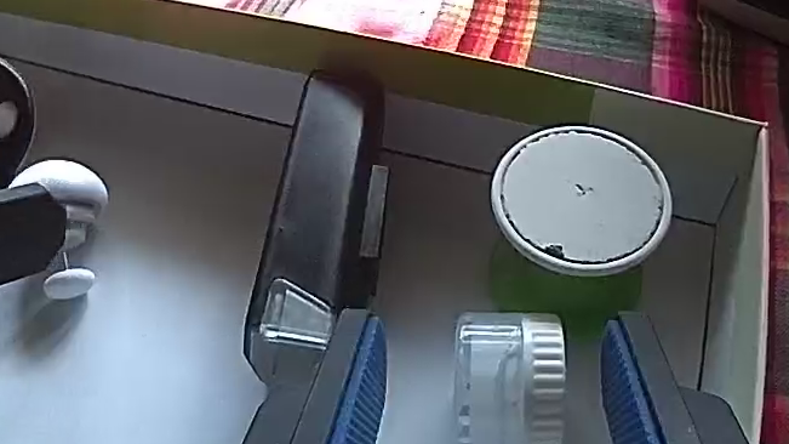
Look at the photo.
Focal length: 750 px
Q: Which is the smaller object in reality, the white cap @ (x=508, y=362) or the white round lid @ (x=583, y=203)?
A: the white cap
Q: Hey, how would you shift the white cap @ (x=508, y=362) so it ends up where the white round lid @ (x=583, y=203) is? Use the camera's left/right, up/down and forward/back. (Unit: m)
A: 0.014 m right, 0.025 m up and 0.016 m forward
